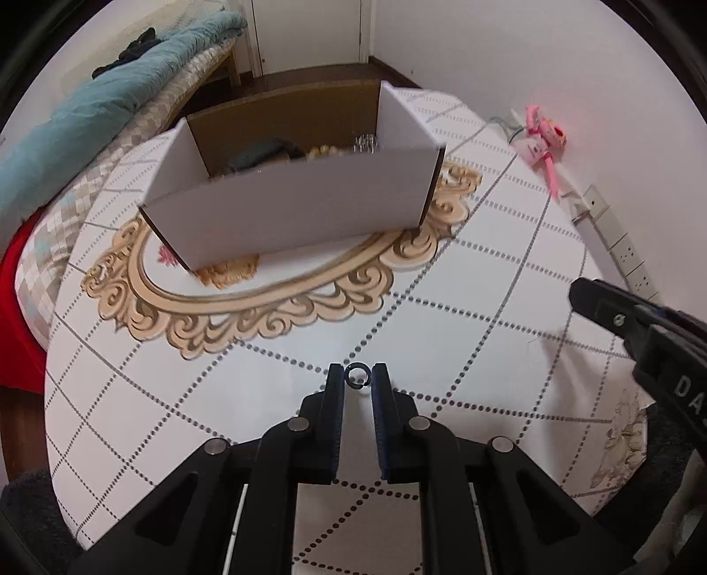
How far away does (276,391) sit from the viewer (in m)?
0.14

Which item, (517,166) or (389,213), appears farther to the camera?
(517,166)

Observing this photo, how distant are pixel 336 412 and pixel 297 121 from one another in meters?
0.23

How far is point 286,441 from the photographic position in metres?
0.07

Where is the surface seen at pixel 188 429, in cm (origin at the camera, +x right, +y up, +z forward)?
(-9.9, -7.7, 12.5)

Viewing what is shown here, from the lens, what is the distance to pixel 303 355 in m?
0.15

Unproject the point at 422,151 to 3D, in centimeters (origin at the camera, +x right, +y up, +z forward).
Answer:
(3.6, 8.1, 12.9)

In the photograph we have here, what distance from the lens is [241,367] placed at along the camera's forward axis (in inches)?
5.67

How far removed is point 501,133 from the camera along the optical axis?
665 mm

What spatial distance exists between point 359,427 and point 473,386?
6.9 cm

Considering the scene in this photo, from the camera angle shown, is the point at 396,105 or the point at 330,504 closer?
the point at 330,504

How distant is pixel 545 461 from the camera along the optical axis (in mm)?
117

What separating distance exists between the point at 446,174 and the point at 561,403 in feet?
0.70

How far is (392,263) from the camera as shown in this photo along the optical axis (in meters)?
0.18

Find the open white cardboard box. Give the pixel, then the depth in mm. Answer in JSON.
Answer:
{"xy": [283, 212], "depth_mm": 148}

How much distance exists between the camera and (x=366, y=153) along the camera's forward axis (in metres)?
0.12

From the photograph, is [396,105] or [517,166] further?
[517,166]

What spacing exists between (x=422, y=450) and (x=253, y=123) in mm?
253

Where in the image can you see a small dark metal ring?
[356,376]
